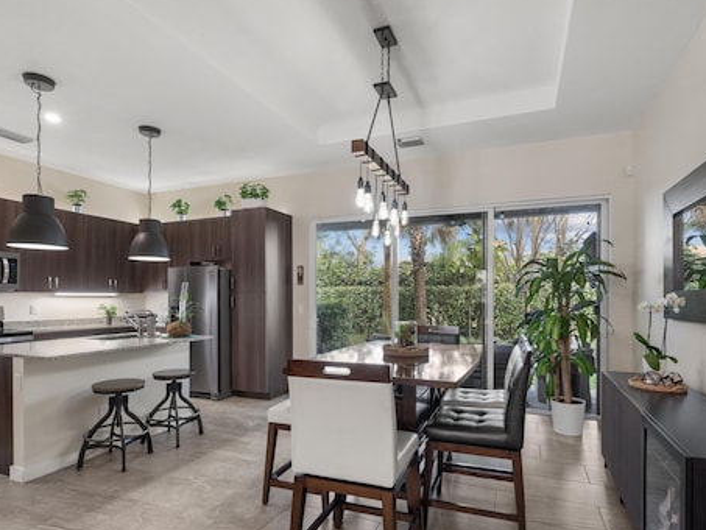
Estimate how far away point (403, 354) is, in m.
2.66
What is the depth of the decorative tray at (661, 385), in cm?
223.4
